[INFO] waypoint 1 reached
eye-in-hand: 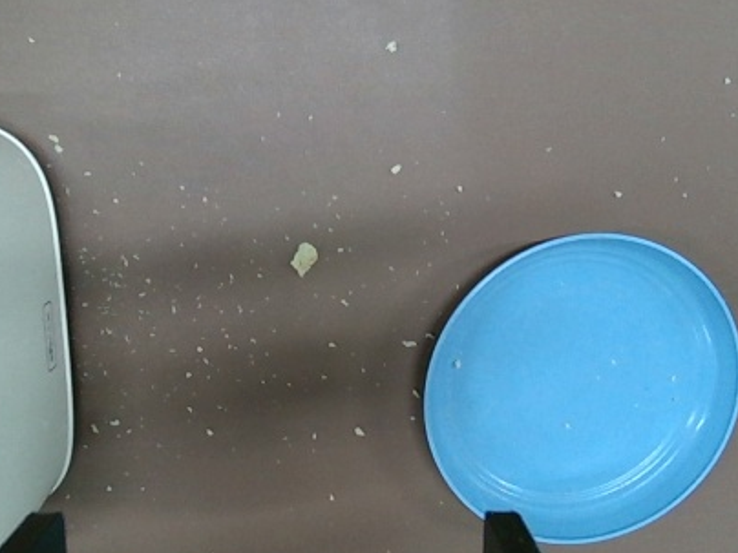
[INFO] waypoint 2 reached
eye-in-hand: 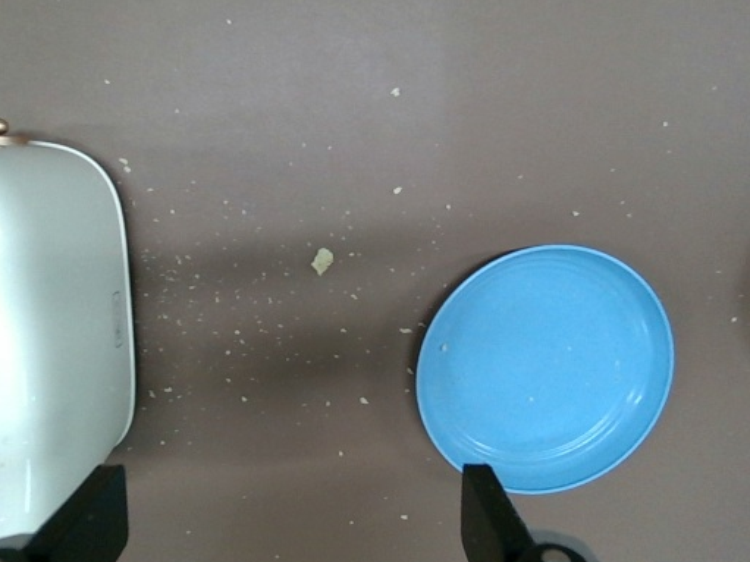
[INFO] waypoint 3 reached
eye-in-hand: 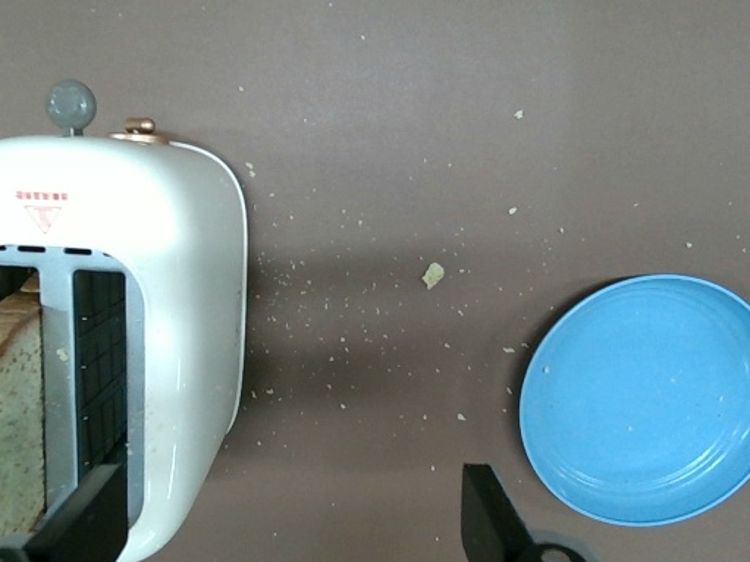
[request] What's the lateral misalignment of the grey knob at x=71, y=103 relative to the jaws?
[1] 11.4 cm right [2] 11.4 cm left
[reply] [2] 11.4 cm left
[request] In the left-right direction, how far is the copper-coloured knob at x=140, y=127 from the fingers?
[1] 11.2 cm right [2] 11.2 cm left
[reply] [2] 11.2 cm left
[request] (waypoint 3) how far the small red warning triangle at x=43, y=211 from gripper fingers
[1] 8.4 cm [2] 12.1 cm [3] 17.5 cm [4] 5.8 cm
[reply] [3] 17.5 cm
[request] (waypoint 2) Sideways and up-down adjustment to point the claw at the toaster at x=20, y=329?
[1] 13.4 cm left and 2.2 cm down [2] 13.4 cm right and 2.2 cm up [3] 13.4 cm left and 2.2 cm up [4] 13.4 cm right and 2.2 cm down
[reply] [3] 13.4 cm left and 2.2 cm up
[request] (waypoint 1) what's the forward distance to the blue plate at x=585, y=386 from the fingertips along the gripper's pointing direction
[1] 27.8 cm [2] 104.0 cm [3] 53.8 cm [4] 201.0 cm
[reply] [1] 27.8 cm
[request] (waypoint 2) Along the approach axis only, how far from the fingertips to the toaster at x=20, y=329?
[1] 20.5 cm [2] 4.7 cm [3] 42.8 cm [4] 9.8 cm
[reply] [4] 9.8 cm
